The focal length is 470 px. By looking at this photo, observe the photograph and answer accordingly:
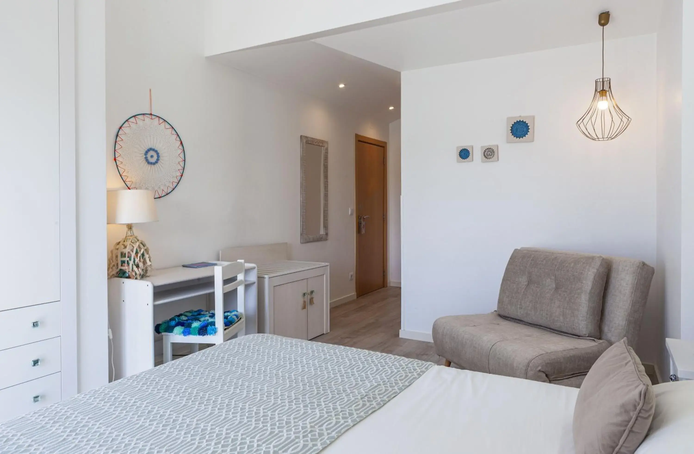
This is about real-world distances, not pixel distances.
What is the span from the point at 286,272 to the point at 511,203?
181 cm

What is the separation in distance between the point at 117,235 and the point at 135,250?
1.06ft

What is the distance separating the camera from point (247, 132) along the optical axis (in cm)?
403

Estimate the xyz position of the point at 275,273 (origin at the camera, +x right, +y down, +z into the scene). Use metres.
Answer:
(-0.55, 0.36, 3.58)

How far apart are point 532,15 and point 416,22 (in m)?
0.68

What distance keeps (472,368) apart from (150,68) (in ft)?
9.33

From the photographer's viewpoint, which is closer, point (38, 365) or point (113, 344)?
point (38, 365)

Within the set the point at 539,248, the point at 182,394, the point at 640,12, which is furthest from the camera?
the point at 539,248

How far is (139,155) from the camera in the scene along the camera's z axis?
3.11 meters

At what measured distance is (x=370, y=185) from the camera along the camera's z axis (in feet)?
20.1

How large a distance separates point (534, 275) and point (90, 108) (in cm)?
266

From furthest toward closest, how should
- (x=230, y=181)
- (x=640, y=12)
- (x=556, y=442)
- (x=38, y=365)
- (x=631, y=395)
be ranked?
(x=230, y=181) → (x=640, y=12) → (x=38, y=365) → (x=556, y=442) → (x=631, y=395)

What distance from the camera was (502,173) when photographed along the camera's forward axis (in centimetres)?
354

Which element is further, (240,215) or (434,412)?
(240,215)

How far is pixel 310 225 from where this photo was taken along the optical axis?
489 cm

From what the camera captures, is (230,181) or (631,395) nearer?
(631,395)

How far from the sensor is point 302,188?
4.73 m

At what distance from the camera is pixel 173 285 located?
3.23m

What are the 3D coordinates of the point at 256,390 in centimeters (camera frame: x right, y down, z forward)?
(-27, 48, 137)

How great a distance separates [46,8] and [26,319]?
1414mm

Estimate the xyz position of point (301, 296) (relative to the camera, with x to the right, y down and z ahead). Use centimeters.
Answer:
(-38, 57, 382)

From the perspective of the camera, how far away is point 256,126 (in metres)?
4.13

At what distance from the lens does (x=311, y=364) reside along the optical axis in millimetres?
1609
